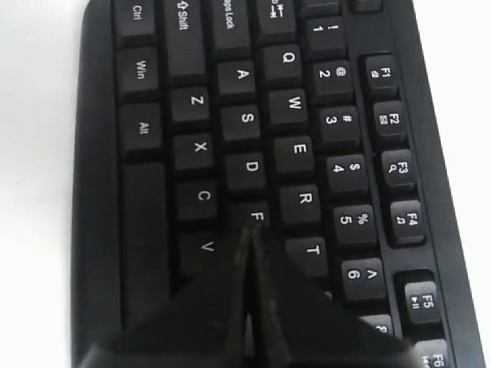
How much should the end effector move right or left, up or down, and forward or back to get to the key seen at (136,63) in cm? Number only. Use signs: + is left and down and forward.
(4.4, -6.0, 5.7)
I need the approach-axis distance from the fingertips to the keyboard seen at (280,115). Answer in cm. Number only.
4.3
You're trying to reach the space bar. Move left or right?
left
From the wrist camera, does the keyboard show up left or right of the gripper?
right
Teleop check — nudging the hand 3 centimetres forward, would it still be short of the space bar? (yes/no)
no
